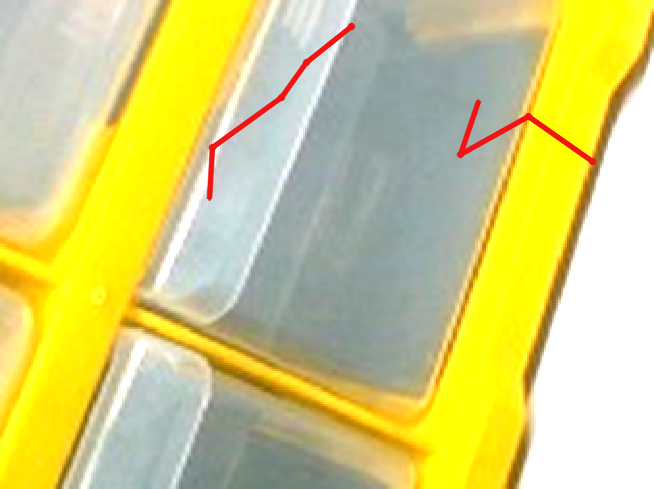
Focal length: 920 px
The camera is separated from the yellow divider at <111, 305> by 0.150 metres.
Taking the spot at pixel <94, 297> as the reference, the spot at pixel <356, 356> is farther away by 0.042 metres.
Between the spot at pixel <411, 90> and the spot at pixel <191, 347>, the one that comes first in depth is the spot at pixel <191, 347>.
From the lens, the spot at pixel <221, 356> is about 0.164 metres away.
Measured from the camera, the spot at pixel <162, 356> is 0.153 metres away.
